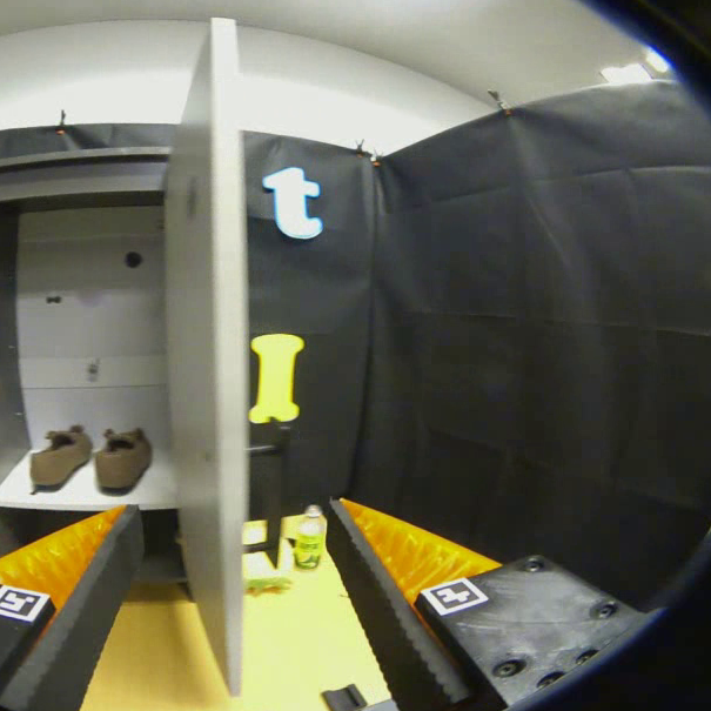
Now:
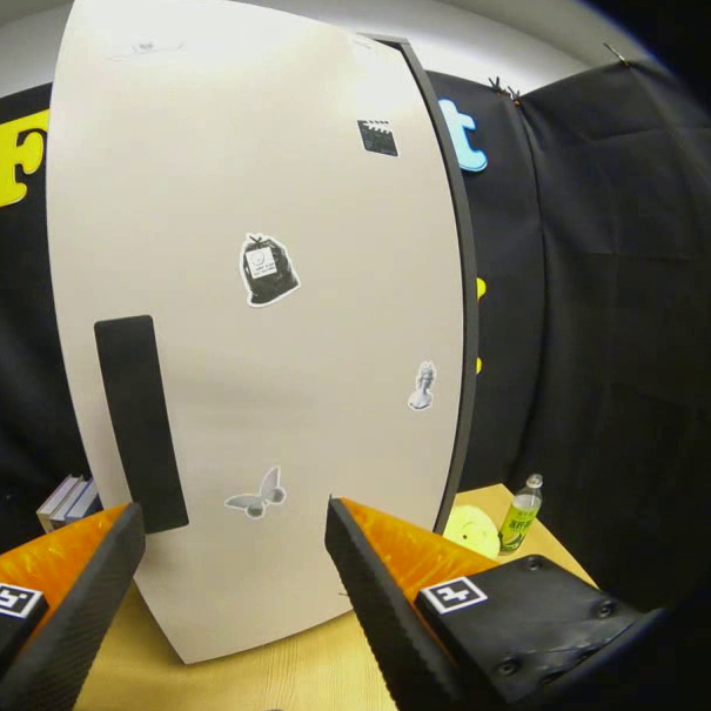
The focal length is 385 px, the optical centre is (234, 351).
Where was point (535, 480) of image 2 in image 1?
[313, 509]
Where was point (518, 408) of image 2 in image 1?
[340, 446]
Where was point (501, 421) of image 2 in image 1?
[322, 457]
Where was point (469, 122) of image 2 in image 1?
[314, 189]
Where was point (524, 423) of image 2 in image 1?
[348, 459]
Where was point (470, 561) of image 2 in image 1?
on the gripper
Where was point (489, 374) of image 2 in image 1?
[308, 419]
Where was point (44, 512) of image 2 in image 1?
out of view
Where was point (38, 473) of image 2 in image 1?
out of view
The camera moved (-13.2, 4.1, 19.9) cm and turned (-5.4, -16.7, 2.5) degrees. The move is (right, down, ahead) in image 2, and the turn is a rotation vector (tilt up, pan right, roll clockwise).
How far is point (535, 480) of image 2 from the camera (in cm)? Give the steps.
Same point in image 1: (313, 509)
Lens distortion: too large to triangulate
Depth ~ 48.7 cm
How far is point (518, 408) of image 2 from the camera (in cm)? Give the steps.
Same point in image 1: (340, 446)
Lens distortion: too large to triangulate
Depth ~ 91.8 cm
